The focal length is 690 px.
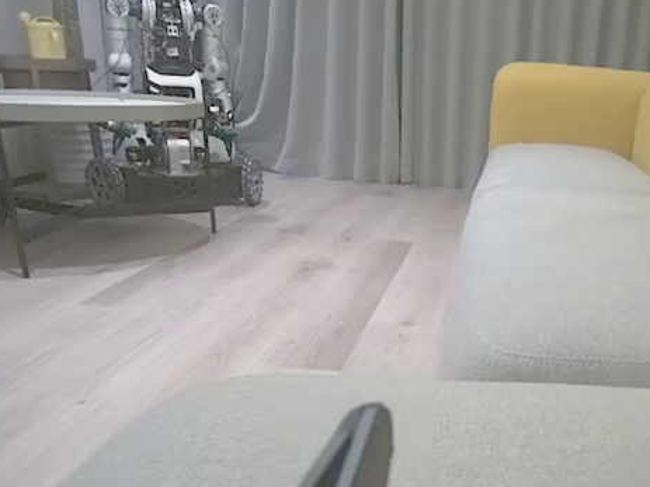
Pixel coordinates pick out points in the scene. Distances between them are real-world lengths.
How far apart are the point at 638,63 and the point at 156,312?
119.04 inches

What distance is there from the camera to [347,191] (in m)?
3.801

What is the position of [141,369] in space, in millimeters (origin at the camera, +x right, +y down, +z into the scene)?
(-378, 272, 1578)

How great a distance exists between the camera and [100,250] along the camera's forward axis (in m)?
2.532

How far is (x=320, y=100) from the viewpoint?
13.784 feet

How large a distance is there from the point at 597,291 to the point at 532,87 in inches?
93.35

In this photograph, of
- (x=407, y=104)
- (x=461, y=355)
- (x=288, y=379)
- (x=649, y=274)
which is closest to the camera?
(x=288, y=379)

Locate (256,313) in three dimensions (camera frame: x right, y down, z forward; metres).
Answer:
(-0.173, 0.187, 1.908)

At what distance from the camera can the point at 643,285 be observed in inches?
33.27

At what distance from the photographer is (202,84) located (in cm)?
319.0

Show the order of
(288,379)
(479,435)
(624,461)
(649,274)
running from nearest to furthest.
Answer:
(624,461) → (479,435) → (288,379) → (649,274)

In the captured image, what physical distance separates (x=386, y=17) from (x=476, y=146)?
82.5 cm

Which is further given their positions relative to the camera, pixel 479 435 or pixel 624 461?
pixel 479 435

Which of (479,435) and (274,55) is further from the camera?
(274,55)

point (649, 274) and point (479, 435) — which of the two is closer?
point (479, 435)

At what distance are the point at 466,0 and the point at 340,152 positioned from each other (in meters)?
1.090

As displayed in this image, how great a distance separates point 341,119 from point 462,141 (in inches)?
27.26

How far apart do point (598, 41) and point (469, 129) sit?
0.862 m

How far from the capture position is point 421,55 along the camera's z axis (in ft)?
13.169

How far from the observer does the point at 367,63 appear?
4.089 meters

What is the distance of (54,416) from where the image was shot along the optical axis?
4.562ft

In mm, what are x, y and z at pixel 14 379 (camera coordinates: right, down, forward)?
(-605, 280, 1545)

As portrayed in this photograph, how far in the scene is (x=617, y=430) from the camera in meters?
0.450
